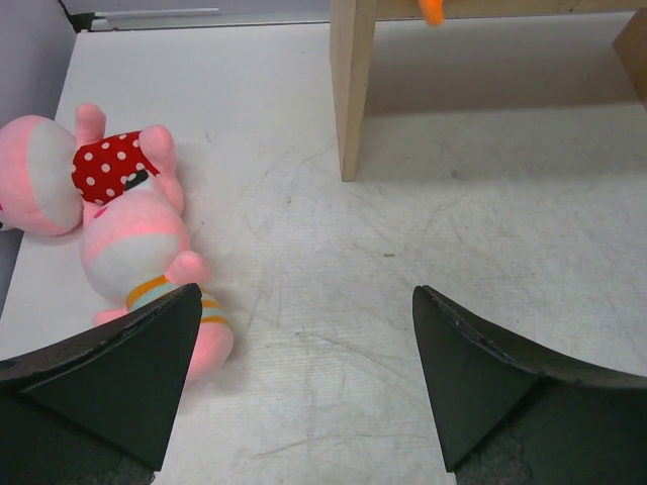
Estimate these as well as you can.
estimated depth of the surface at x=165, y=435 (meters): 0.115
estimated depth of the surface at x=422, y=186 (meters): 0.445
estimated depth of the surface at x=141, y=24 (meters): 0.564
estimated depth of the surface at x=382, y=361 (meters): 0.370
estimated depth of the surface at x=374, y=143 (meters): 0.468
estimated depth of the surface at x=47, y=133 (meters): 0.370
